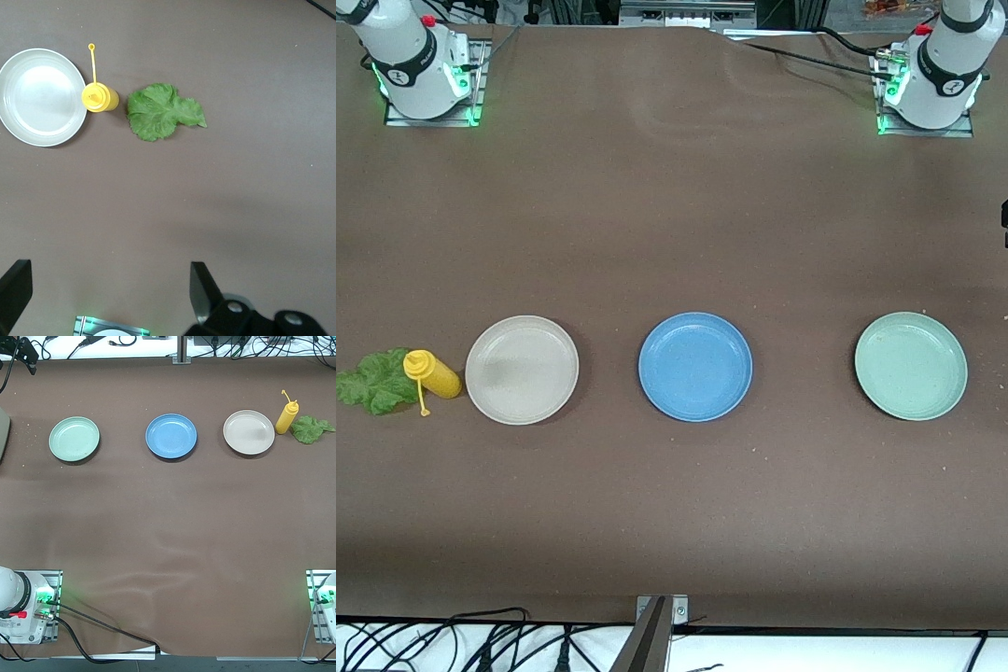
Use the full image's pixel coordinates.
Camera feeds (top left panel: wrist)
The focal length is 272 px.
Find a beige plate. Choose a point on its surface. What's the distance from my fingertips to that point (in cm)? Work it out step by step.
Where the fingertips would meet: at (113, 267), depth ~ 16.4 cm
Beige plate: at (40, 96), depth ~ 57.9 cm
Ahead = object depth - fingertip depth = 57.9 - 16.4 = 41.5 cm
Right of the fingertips ~ -18.3 cm
Down from the fingertips ~ -21.6 cm
Distance = sqrt(ahead**2 + right**2 + down**2) = sqrt(41.5**2 + (-18.3)**2 + (-21.6)**2) = 50.2 cm
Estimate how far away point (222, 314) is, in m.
0.10
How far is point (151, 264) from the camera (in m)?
0.65
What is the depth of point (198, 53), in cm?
54.9
